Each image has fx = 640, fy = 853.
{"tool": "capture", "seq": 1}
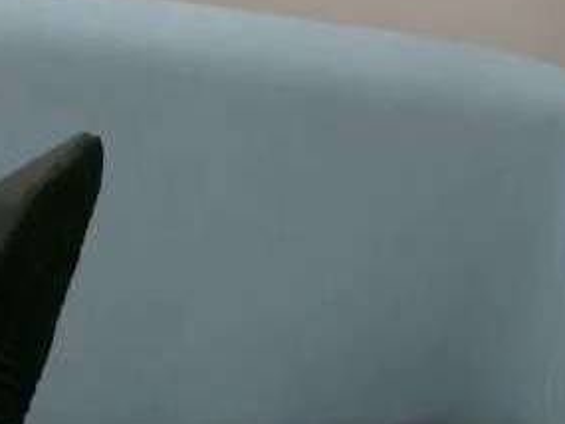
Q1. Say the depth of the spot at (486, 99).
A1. 31.1 in from the camera.

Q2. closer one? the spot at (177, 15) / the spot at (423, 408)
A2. The spot at (177, 15) is nearer the lens.

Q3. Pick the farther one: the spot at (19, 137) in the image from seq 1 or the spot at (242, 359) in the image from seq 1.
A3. That would be the spot at (242, 359) in the image from seq 1.

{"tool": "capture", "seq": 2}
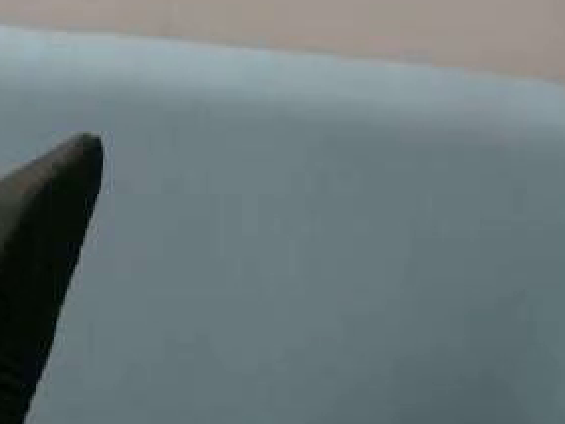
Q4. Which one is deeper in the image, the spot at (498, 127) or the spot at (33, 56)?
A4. The spot at (498, 127) is further.

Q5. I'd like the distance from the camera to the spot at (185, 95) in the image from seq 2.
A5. Maybe 27.7 in.

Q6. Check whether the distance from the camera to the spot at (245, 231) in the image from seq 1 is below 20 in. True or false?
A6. false

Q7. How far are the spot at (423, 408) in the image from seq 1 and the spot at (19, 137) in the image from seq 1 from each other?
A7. Estimated: 21.8 in.

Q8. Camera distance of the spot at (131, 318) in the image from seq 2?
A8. Close to 28.5 in.

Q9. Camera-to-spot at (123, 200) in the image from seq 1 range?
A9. I'd say 27.5 in.

